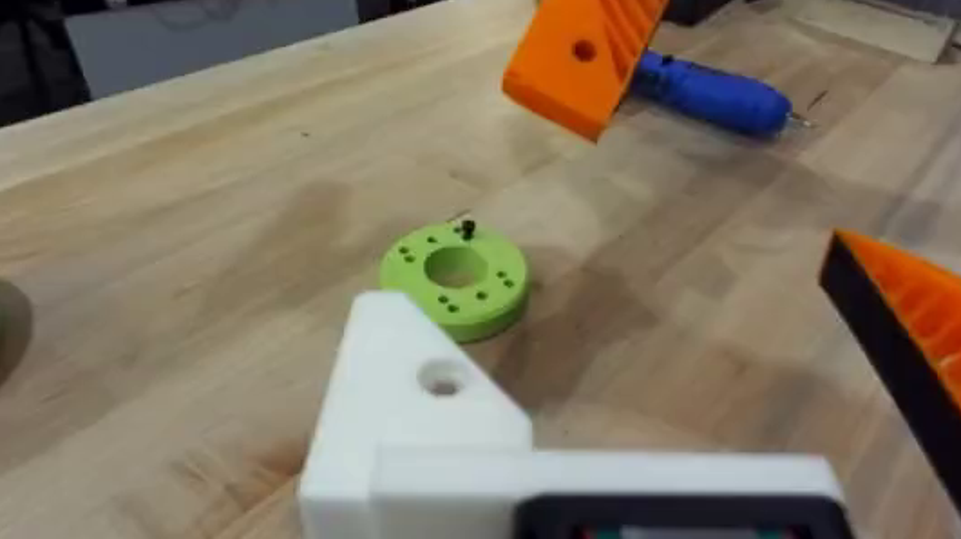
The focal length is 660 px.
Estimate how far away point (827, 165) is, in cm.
56.1
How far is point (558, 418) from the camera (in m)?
0.34
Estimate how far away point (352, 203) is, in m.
0.47
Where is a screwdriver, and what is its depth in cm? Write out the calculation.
Position in the image: (726, 98)
Edge pixels: (707, 122), (721, 71)
Size in the image = √((721 − 707)² + (122 − 71)²) = 53 px
True size ≈ 4.5 cm
Depth = focal length × true size / size in the image = 660 × 4.5 / 53 = 56.0 cm
